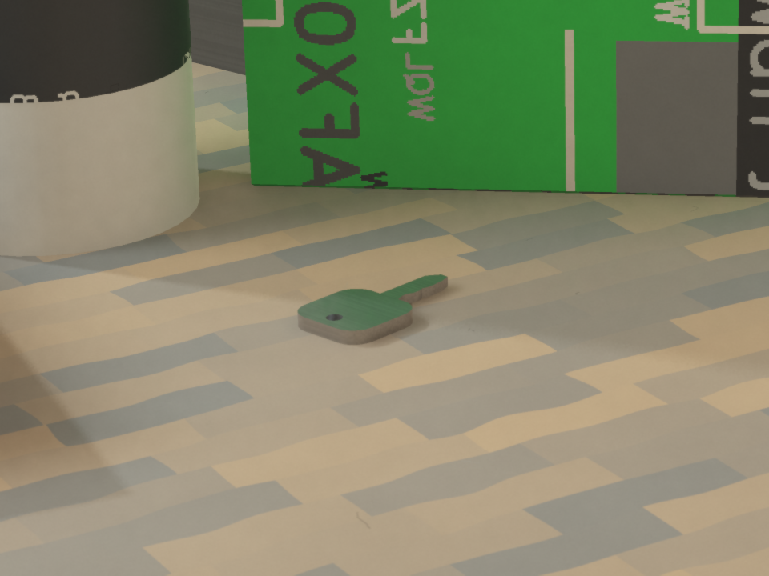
I need to know if the spot at (388,164) is closer than 40 cm to the camera. Return JSON.
=> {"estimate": false}
Compare the depth of the spot at (732,68) and the spot at (392,422). Which is farther? Return JSON.
=> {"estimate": "spot at (732,68)"}
How far is the key at pixel (366,311) from where the picture was taken, in cm? Return JSON.
=> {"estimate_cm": 67.5}
In this picture, how far from the camera is the spot at (765,561), in cm? Return JSON.
=> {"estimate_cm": 55.7}
Distance of the spot at (703,82) from the lens, in cm? Return JSON.
=> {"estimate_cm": 74.1}
Depth of the spot at (269,25) from the viewer, in cm? Return JSON.
=> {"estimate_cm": 75.4}
how far apart the key at pixel (366,311) and the spot at (765,561)
[cm] Return JSON.
=> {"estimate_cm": 14.8}
Please estimate how far the spot at (392,422) lies from the spot at (732,68). [cm] Return JSON.
=> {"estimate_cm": 16.6}
